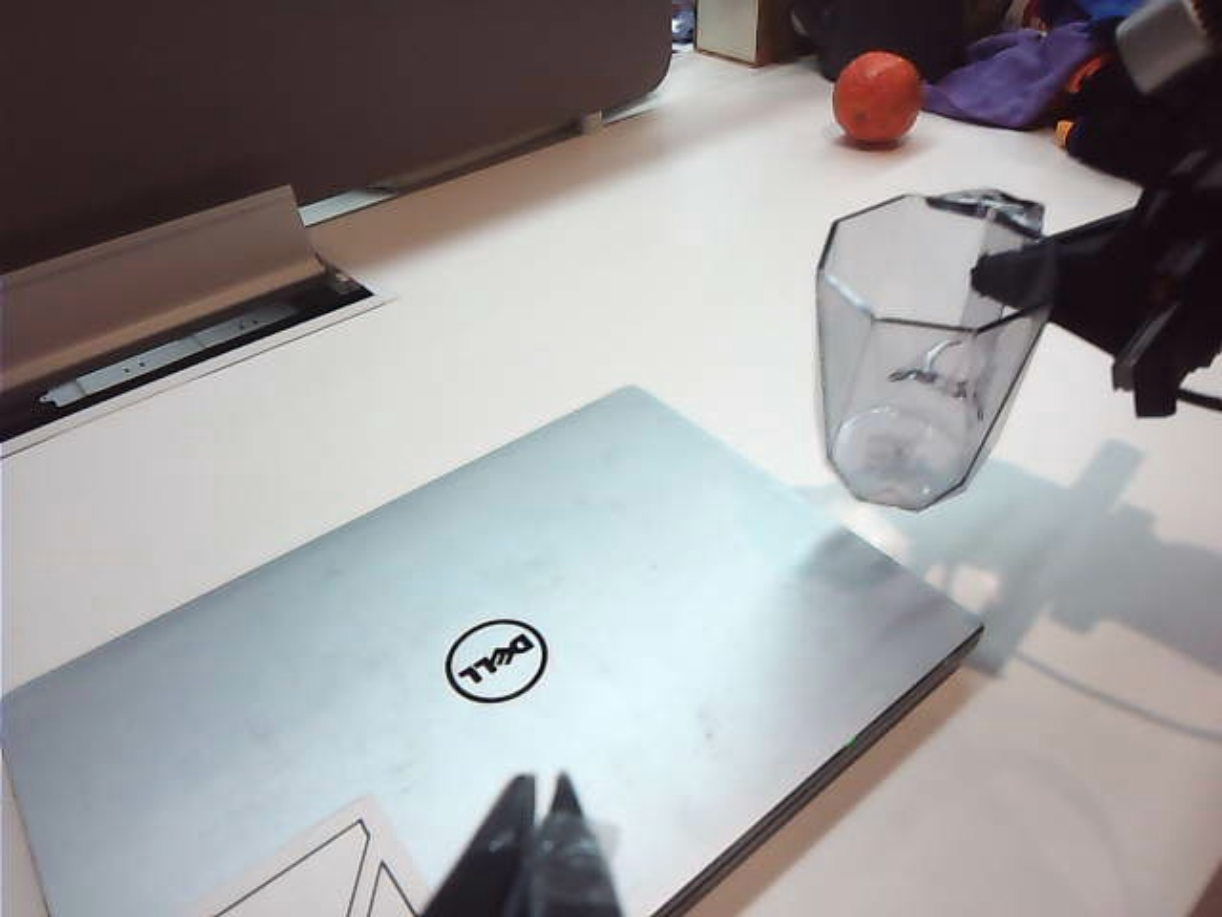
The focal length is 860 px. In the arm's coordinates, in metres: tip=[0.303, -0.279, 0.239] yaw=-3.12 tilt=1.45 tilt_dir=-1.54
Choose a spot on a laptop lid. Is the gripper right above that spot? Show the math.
Laptop lid: at (575, 612)
Spot straight below the gripper: below the picture
Error right in the picture ≈ -0.028 m
Error up in the picture ≈ 0.199 m
Picture right, in the arm's axes = (cos(yaw), sin(yaw)) = (cos(-3.12), sin(-3.12)) = (-1.000, -0.022)
Picture up, in the arm's axes = (-sin(yaw), cos(yaw)) = (0.022, -1.000)
Move = error right · picture right + error up · picture up = -0.028 · (-1.000, -0.022) + 0.199 · (0.022, -1.000) = (0.032, -0.198) m
Goal = tip + move = (0.303, -0.279) + (0.032, -0.198) = (0.335, -0.477) m
Distance to move = √(0.032² + (-0.198)²) = 0.201 m
Lined up (within 0.02 m)? 0.201 ≥ 0.02, so no
